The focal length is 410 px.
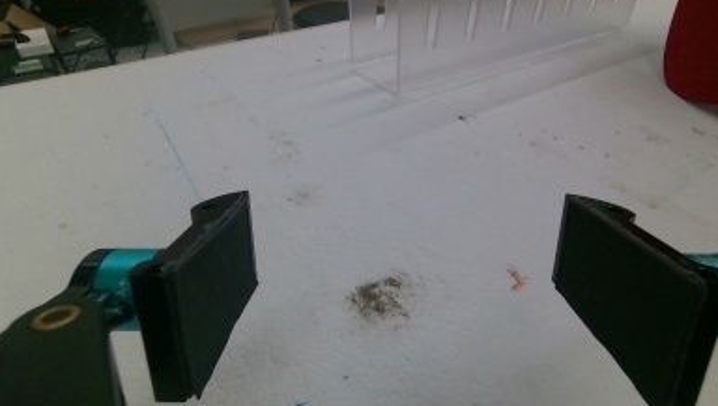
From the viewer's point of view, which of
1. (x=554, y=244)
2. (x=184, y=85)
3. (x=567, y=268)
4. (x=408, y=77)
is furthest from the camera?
(x=184, y=85)

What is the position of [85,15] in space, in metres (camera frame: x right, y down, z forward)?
(-1.436, -0.981, 2.116)

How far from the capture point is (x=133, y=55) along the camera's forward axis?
6.349ft

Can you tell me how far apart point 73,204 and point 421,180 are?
0.594 ft

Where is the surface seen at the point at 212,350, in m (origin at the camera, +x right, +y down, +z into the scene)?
(-0.028, 0.029, 0.079)

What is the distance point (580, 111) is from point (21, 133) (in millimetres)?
378

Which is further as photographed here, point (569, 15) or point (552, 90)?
point (569, 15)

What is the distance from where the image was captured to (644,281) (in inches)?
2.71

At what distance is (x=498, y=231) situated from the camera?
185 mm

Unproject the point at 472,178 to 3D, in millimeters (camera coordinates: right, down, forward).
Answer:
(61, -13, 218)

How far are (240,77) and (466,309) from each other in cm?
27.1

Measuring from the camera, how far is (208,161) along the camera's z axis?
0.238m

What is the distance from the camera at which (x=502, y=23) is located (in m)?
0.319

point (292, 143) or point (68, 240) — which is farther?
point (292, 143)

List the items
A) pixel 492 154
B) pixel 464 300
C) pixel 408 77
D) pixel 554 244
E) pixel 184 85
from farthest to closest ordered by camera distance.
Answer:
pixel 184 85 → pixel 408 77 → pixel 492 154 → pixel 554 244 → pixel 464 300

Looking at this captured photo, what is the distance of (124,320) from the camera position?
74 millimetres

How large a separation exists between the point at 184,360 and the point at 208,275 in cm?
1.6

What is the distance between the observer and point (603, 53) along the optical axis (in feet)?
1.192

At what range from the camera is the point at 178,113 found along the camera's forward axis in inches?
11.32

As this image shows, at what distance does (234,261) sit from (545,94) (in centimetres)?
28.2

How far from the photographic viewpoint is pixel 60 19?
2102 mm

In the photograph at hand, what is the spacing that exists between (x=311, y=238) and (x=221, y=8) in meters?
1.905

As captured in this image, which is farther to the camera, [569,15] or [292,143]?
[569,15]
